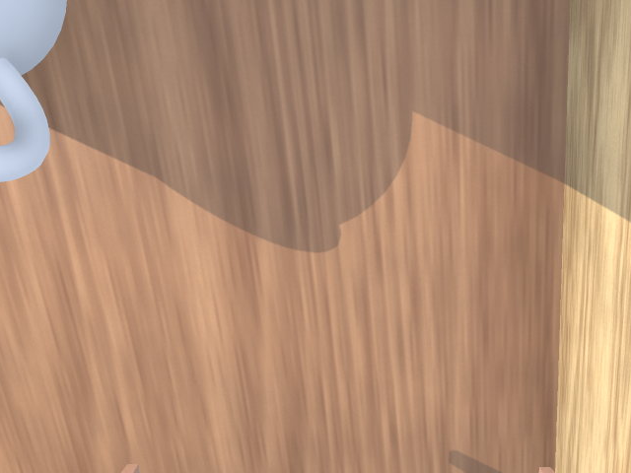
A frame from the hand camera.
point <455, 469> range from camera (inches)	9.6
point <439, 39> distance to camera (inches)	7.4
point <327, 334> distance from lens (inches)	8.7
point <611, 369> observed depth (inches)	7.3
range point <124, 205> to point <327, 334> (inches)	4.0
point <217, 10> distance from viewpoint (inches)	7.3
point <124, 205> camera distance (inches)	8.0
